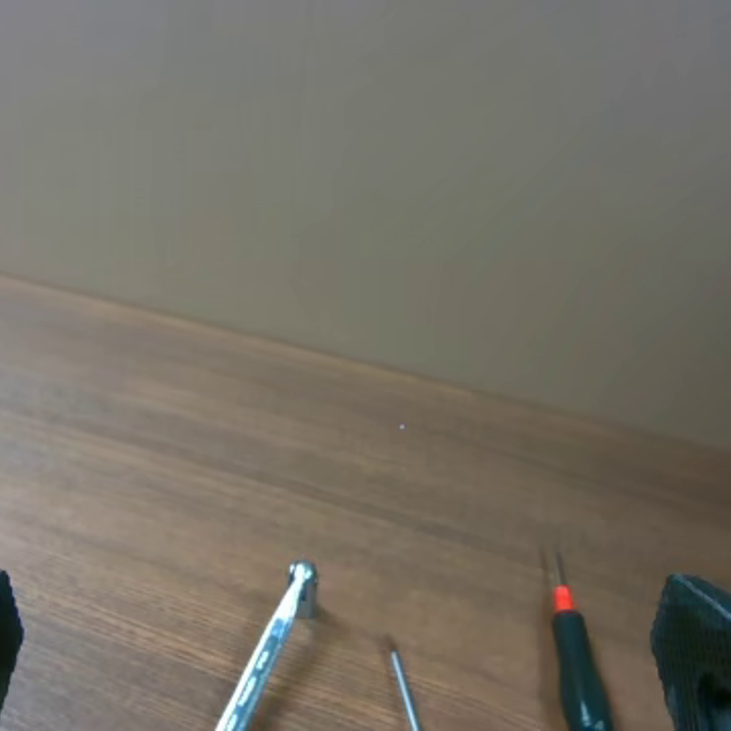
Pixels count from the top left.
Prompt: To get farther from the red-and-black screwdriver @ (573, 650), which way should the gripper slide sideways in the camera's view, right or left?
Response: Left

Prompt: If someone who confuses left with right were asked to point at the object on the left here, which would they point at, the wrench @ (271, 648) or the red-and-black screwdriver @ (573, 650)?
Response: The red-and-black screwdriver

